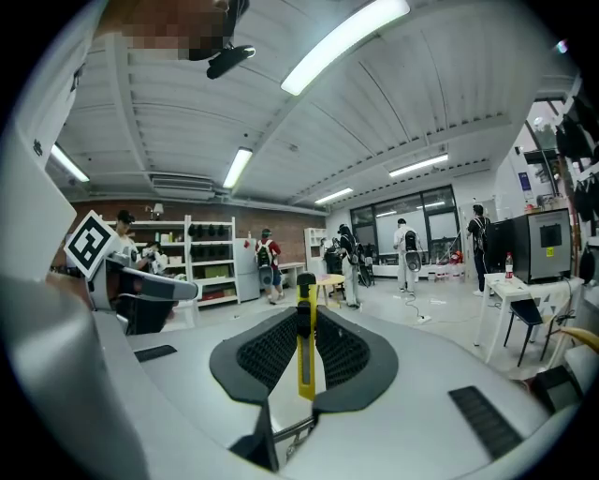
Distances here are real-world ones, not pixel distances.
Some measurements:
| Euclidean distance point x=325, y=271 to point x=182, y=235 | 13.8 ft |
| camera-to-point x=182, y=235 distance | 8.2 ft |
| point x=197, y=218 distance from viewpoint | 9.8 ft |
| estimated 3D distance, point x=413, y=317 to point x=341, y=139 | 9.9 ft |
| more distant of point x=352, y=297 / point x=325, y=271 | Point x=325, y=271 |
